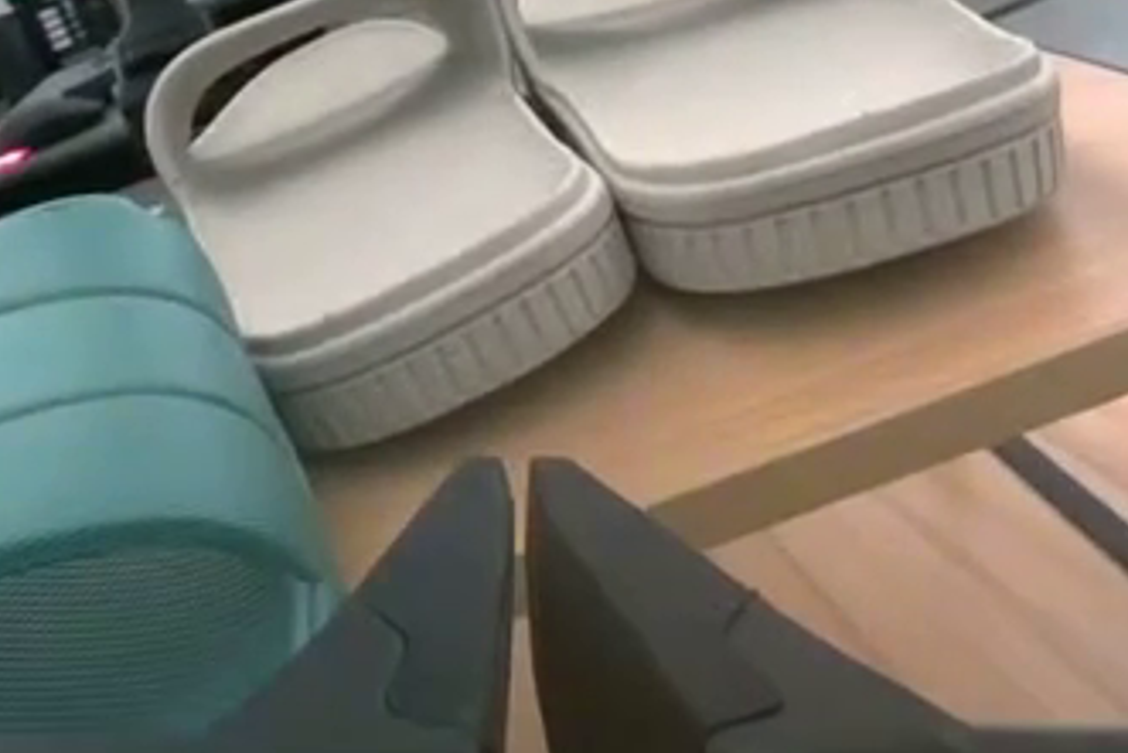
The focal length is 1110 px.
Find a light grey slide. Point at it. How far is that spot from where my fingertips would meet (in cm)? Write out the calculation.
Where the fingertips would meet: at (532, 490), depth: about 10.9 cm
Light grey slide: at (816, 124), depth: about 18.6 cm
Ahead = object depth - fingertip depth = 18.6 - 10.9 = 7.7 cm
Right of the fingertips: about 5.5 cm
Down from the fingertips: about -4.9 cm
Distance = sqrt(ahead^2 + right^2 + down^2) = sqrt(7.7^2 + 5.5^2 + (-4.9)^2) = 10.7 cm
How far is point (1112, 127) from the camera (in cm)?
21.6
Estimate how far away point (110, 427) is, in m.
0.134
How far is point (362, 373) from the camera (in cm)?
18.3
